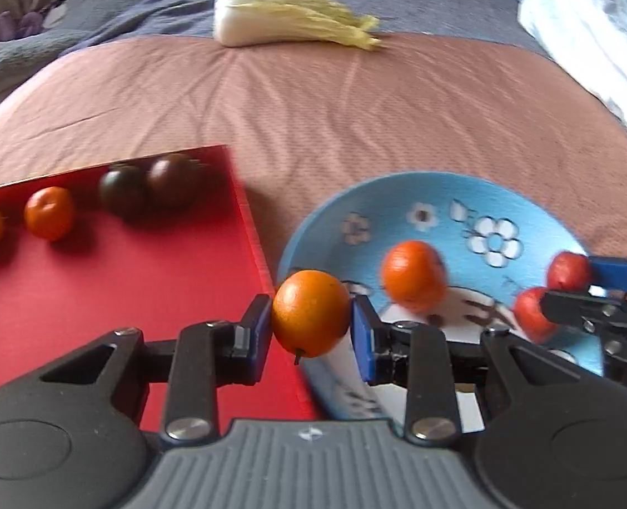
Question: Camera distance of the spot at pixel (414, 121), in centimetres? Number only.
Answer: 37.7

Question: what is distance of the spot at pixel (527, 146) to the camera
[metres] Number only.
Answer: 0.360

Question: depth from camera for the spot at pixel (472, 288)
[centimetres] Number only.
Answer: 25.9

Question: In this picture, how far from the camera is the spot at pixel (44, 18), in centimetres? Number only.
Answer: 100.6

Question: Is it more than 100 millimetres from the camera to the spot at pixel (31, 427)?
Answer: No.

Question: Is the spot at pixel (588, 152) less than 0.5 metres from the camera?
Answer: Yes.

